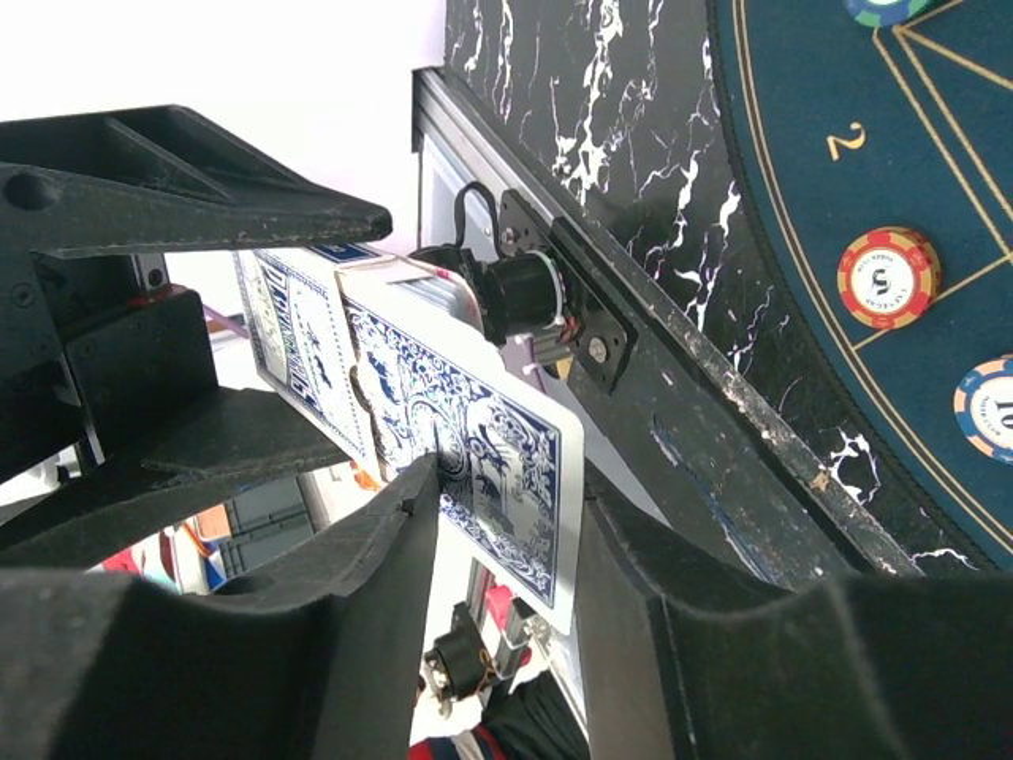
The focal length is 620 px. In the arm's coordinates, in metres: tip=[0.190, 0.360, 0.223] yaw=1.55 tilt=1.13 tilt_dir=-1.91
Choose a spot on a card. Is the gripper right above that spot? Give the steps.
Card: pixel (440, 395)
Where the gripper would land: (996, 308)
Error right in the picture: about 0.000 m
Error up in the picture: about 0.026 m (measured parallel to the ground, though from here the point appears below the landing spot)
Picture right, in the arm's axes = (cos(yaw), sin(yaw)) = (cos(1.55), sin(1.55)) = (0.021, 1.000)
Picture up, in the arm's axes = (-sin(yaw), cos(yaw)) = (-1.000, 0.021)
Move = error right * picture right + error up * picture up = 0.000 * (0.021, 1.000) + 0.026 * (-1.000, 0.021) = (-0.026, 0.001) m
Goal = tip + move = (0.190, 0.360) + (-0.026, 0.001) = (0.164, 0.361) m
Distance to move = sqrt((-0.026)^2 + 0.001^2) = 0.026 m
Lined up (within 0.02 m)? 0.026 >= 0.02, so no
